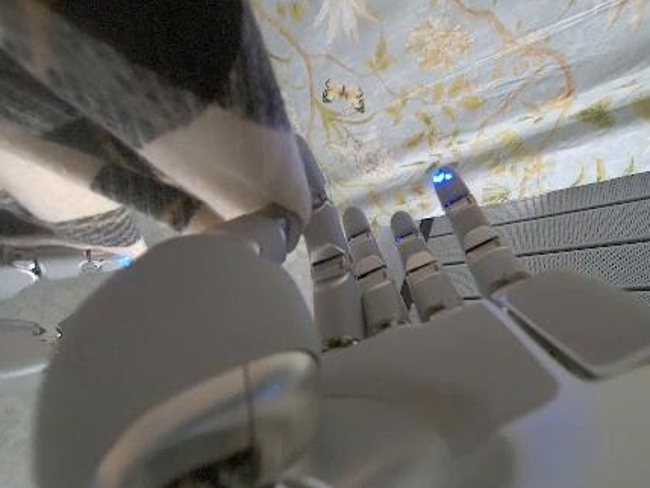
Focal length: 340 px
Tell me the distance between the camera and the point at (329, 64). Use centimeters.
59.1
Let me know the depth of the point at (641, 282). Use centimeters.
102.0
distance from camera to the point at (461, 15), in centimeters?
45.4
nearer the camera? the point at (399, 128) or the point at (512, 205)
point at (399, 128)
So how far away from us is the point at (558, 105) in this picture, in centimeters?
46.5
Please give distance of the point at (444, 44) from the point at (512, 205). Use centimeters.
135.5
Depth of the point at (444, 44) from the viewer, in centimeters?
48.8
